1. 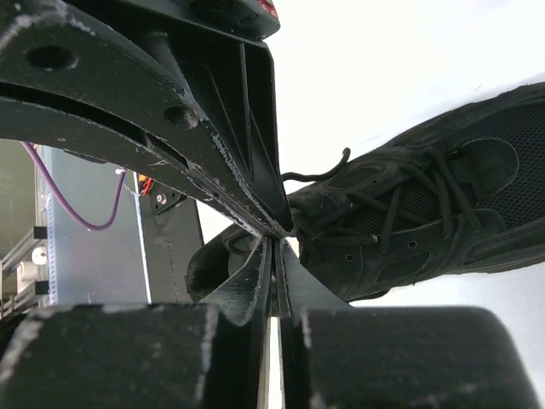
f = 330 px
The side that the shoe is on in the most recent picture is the right.
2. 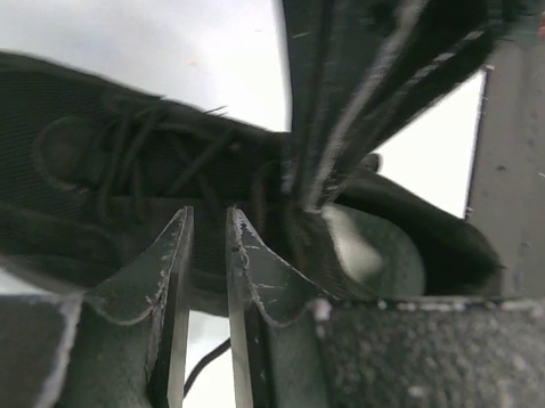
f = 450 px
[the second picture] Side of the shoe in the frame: left.
